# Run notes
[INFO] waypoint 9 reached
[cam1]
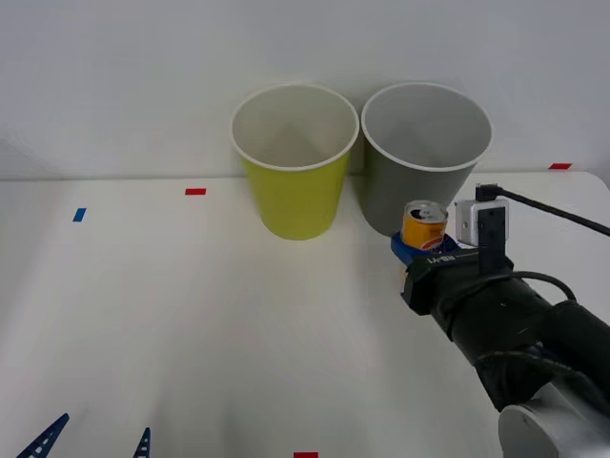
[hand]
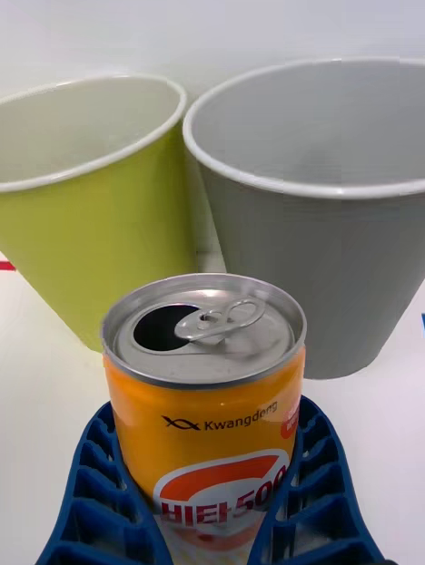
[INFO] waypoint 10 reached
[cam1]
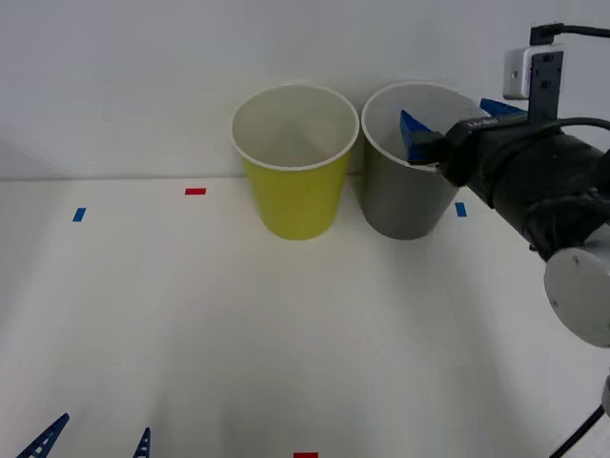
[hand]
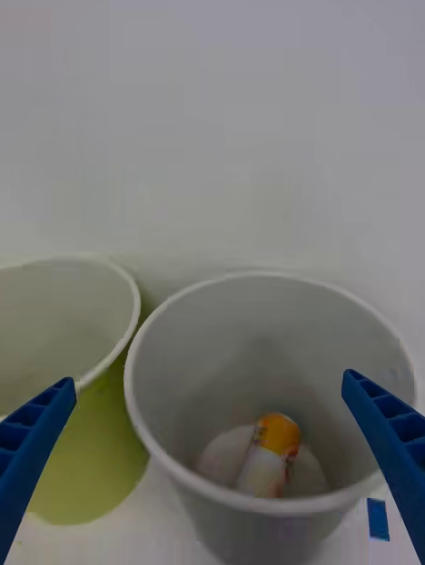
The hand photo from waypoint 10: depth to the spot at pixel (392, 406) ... 122 millimetres.
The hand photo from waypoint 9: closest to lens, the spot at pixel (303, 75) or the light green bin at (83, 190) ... The light green bin at (83, 190).
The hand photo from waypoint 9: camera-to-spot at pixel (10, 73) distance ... 351 millimetres.
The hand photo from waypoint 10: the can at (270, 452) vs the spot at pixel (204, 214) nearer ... The spot at pixel (204, 214).
